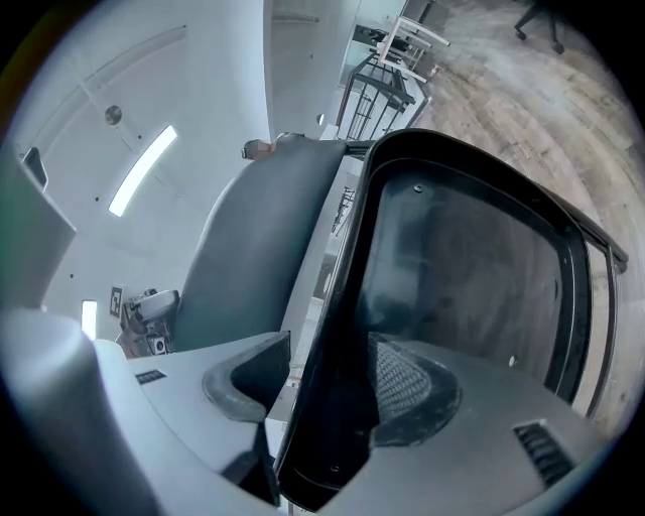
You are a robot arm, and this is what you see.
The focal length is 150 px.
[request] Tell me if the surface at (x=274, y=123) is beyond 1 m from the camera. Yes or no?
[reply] Yes
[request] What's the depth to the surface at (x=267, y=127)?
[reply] 204.3 cm
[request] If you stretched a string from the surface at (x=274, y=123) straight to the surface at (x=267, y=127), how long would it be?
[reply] 24.2 cm
